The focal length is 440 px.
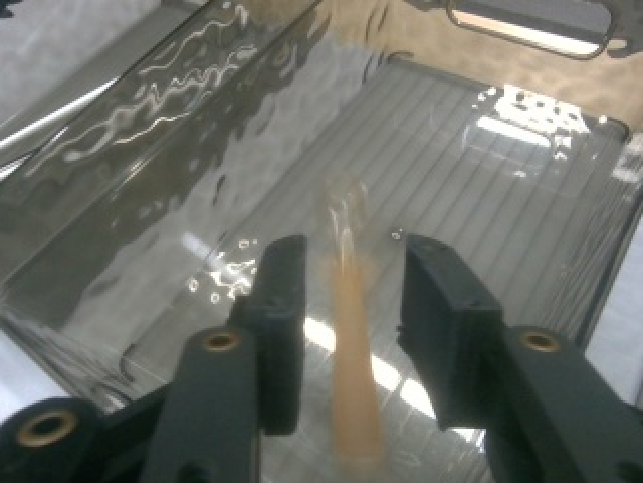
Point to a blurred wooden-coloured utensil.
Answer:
(354, 341)

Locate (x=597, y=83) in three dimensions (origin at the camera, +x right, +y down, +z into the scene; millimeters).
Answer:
(146, -84, 232)

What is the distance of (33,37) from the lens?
0.932ft

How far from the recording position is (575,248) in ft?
0.673

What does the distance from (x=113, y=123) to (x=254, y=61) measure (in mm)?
68

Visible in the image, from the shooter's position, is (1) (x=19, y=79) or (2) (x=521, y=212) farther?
(1) (x=19, y=79)

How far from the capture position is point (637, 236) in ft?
0.685

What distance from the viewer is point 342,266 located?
21.1 centimetres

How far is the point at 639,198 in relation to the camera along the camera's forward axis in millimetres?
131

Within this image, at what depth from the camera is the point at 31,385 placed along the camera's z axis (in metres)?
0.199

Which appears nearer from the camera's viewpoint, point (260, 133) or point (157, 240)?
point (157, 240)

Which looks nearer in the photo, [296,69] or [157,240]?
[157,240]

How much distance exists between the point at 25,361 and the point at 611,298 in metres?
0.272

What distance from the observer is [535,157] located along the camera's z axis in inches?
9.30

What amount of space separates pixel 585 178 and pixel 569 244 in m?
0.044

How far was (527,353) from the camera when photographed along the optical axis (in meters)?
0.066

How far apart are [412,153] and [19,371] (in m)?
0.227

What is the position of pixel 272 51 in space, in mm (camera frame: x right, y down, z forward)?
(-22, -84, 193)
